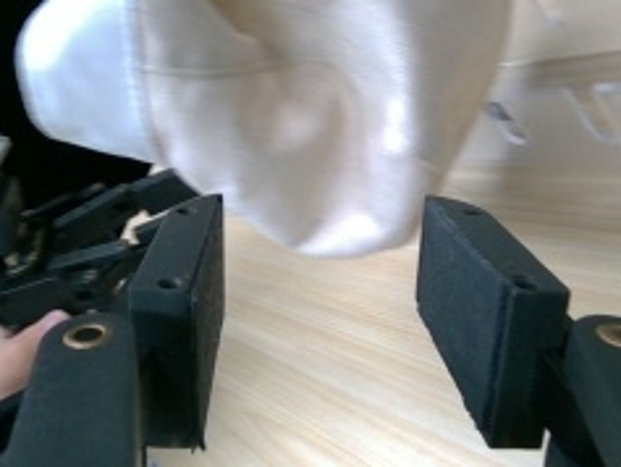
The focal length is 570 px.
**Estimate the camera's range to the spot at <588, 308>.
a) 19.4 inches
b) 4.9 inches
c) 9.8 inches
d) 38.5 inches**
c) 9.8 inches

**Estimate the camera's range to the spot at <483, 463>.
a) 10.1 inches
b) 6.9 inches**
a) 10.1 inches

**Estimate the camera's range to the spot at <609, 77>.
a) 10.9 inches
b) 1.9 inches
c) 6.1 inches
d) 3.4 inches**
a) 10.9 inches

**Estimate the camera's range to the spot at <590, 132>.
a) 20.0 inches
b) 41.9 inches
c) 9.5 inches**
c) 9.5 inches

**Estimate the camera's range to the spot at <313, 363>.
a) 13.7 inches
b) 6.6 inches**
a) 13.7 inches

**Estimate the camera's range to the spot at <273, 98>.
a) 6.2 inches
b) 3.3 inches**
a) 6.2 inches

